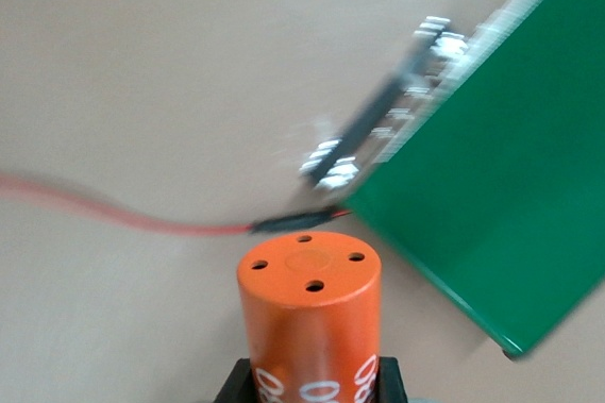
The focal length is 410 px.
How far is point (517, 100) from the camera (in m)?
0.22
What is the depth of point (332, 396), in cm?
12.6
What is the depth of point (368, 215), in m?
0.23
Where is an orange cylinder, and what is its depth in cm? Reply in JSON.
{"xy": [308, 284], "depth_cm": 12.0}
